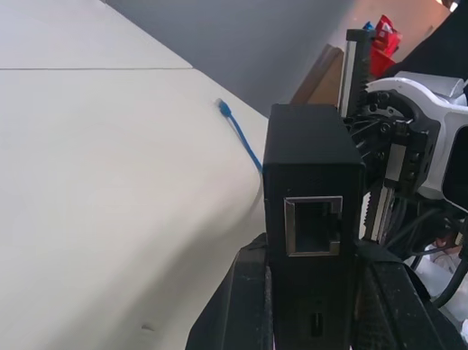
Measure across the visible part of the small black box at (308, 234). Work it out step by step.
Physical span ≈ 2.0 cm
Edge pixels: (267, 234), (357, 234)
Span in the image = 357 - 267 = 90 px
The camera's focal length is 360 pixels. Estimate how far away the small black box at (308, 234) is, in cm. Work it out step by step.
Depth = focal length × physical span / span in the image = 360 × 2.0 / 90 = 8.0 cm
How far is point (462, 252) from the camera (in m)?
0.183
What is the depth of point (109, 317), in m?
0.177
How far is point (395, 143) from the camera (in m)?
0.169
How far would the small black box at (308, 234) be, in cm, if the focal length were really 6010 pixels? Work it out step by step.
Depth = focal length × physical span / span in the image = 6010 × 2.0 / 90 = 133.6 cm
